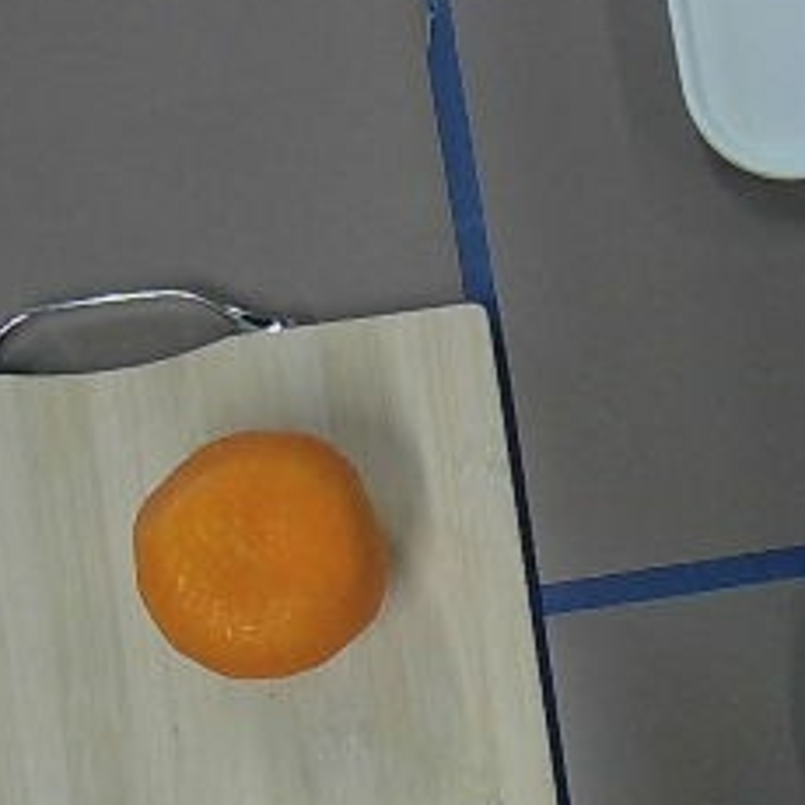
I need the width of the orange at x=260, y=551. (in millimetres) About 70 millimetres
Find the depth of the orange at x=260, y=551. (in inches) About 17.6 inches
